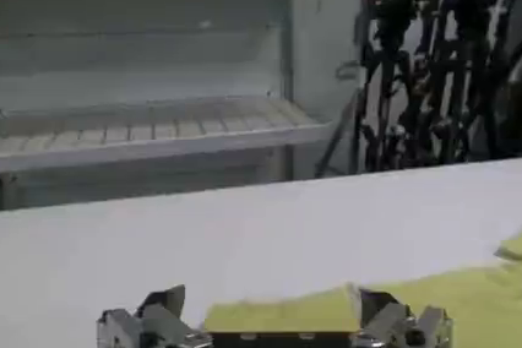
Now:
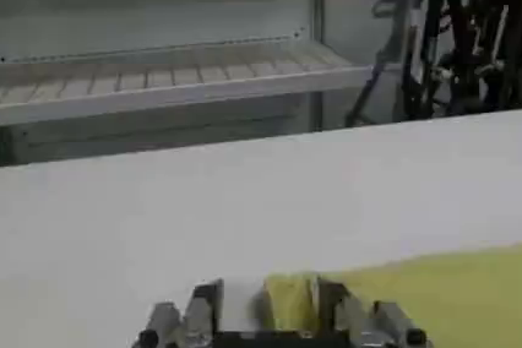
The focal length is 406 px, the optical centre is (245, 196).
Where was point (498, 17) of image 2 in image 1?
[443, 82]
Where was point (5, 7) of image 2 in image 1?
[4, 66]
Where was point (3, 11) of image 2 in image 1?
[2, 70]
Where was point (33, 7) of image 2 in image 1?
[30, 67]
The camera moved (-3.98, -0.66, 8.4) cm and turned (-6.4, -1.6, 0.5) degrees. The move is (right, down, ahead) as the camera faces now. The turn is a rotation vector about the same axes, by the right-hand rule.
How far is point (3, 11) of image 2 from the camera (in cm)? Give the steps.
Same point in image 1: (2, 70)
Lens distortion: small
Without the rotation = (2, 70) rotated by (6.4, 1.6, -0.5) degrees = (6, 23)
Shift in y = 23 - 11 = 12 px
Pixels from centre = 23 - 196 = -173 px
Depth = (focal length * move down - pixels from centre * move ahead) / shift = (406 * (-0.66) - (-173) * 8.4) / 12 = (-267.96 - (-1453.2)) / 12 = 1185.24 / 12 = 98.8 cm
